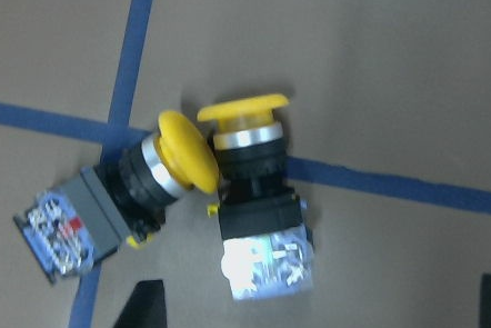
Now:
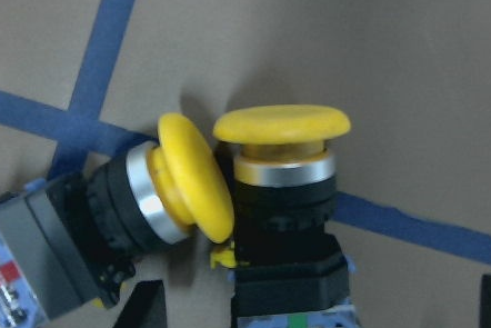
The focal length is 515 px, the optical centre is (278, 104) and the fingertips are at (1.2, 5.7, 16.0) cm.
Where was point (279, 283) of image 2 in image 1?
[249, 214]
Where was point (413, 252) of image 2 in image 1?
[360, 197]
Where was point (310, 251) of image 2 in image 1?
[269, 191]
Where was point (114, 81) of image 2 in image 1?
[136, 99]
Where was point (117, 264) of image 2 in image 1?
[145, 218]
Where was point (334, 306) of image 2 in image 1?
[290, 227]
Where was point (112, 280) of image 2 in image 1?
[142, 230]
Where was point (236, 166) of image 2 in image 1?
[214, 139]
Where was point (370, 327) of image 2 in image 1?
[330, 254]
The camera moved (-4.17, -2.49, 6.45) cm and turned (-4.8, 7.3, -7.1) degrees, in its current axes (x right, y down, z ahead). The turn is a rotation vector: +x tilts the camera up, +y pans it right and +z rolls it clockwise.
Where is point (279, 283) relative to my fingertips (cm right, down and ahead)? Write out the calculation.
Same point in image 1: (249, 214)
Lens distortion: small
With the camera's turn undone = (249, 214) rotated by (4.8, -7.3, 7.1) degrees = (172, 163)
Parallax in y = 163 - 283 = -120 px
Pixels from centre = 163 - 104 = 59 px
Depth = (focal length * move down - pixels from centre * move ahead) / parallax = (515 * (-2.49) - 59 * 6.45) / (-120) = (-1282.35 - 380.55) / (-120) = -1662.9 / (-120) = 13.9 cm
Right of the camera = (x - centre x) * depth / focal length = (279 - 278) * 13.9 / 515 = 0.0 cm
Down from the camera = (y - centre y) * depth / focal length = (283 - 104) * 13.9 / 515 = 4.8 cm
From the fingertips = (right, down, depth) - fingertips = (0.0, 4.8, 13.9) - (1.2, 5.7, 16.0) = (-1.2, -0.9, -2.1) cm
Between the fingers? maybe
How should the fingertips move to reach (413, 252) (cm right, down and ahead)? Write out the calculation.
Same point in image 1: (360, 197)
Lens distortion: small
With the camera's turn undone = (360, 197) rotated by (4.8, -7.3, 7.1) degrees = (284, 157)
Parallax in x = 284 - 413 = -129 px
Pixels from centre = 284 - 278 = 6 px
Depth = (focal length * move right - pixels from centre * move ahead) / parallax = (515 * (-4.17) - 6 * 6.45) / (-129) = (-2147.55 - 38.7) / (-129) = -2186.25 / (-129) = 16.9 cm
Right of the camera = (x - centre x) * depth / focal length = (413 - 278) * 16.9 / 515 = 4.4 cm
Down from the camera = (y - centre y) * depth / focal length = (252 - 104) * 16.9 / 515 = 4.9 cm
From the fingertips = (right, down, depth) - fingertips = (4.4, 4.9, 16.9) - (1.2, 5.7, 16.0) = (3.2, -0.8, 0.9) cm
Between the fingers? maybe
